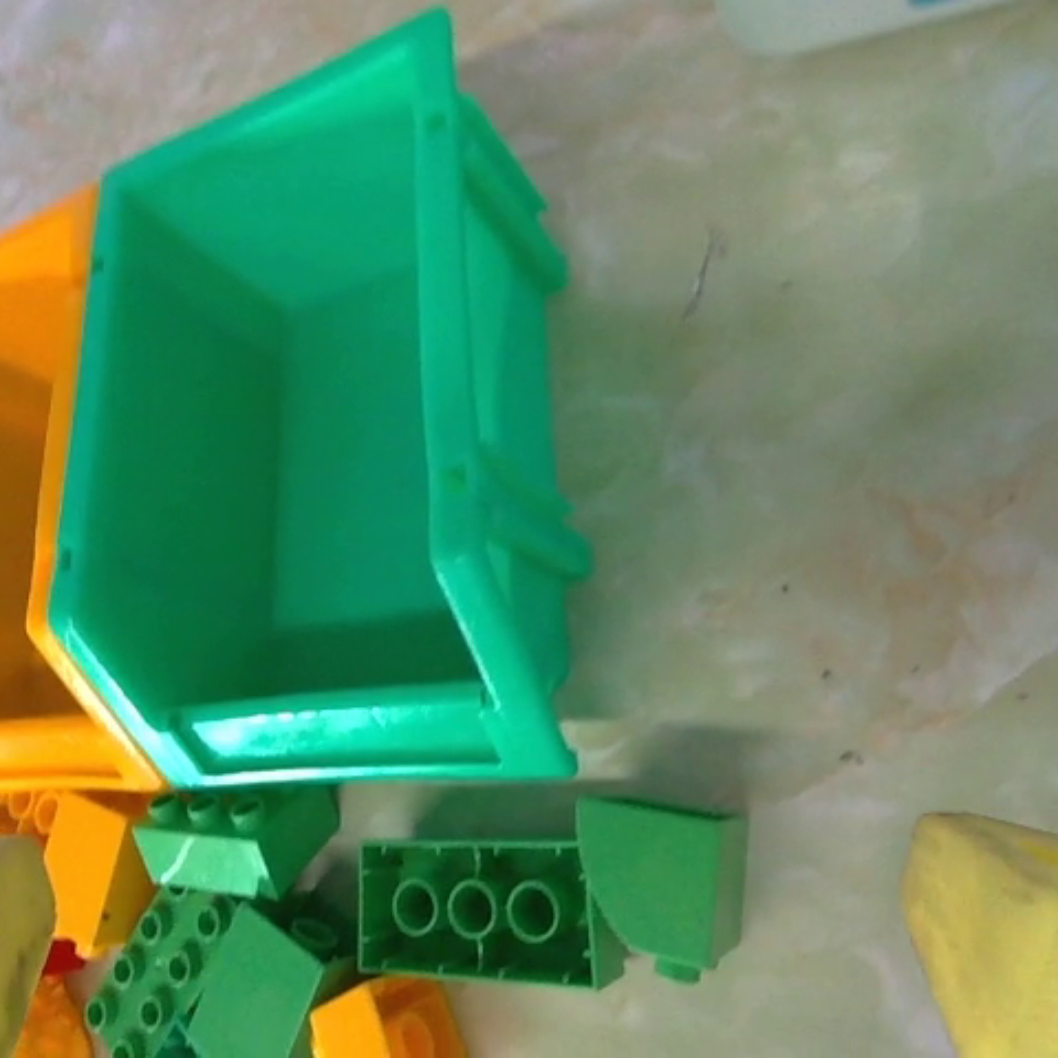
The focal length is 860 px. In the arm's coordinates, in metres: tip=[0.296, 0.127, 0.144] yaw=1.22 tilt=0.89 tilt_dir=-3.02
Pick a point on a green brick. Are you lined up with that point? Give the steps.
Green brick: pixel (243, 843)
Where the gripper would land if lowered straight down: (714, 844)
Error right in the picture ≈ -0.122 m
Error up in the picture ≈ 0.001 m
Picture right, in the arm's axes = (cos(yaw), sin(yaw)) = (cos(1.22), sin(1.22)) = (0.344, 0.939)
Picture up, in the arm's axes = (-sin(yaw), cos(yaw)) = (-0.939, 0.344)
Move = error right × picture right + error up × picture up = -0.122 × (0.344, 0.939) + 0.001 × (-0.939, 0.344) = (-0.043, -0.114) m
Goal = tip + move = (0.296, 0.127) + (-0.043, -0.114) = (0.253, 0.013) m
Distance to move = √((-0.043)² + (-0.114)²) = 0.122 m
Lined up (within 0.02 m)? 0.122 ≥ 0.02, so no
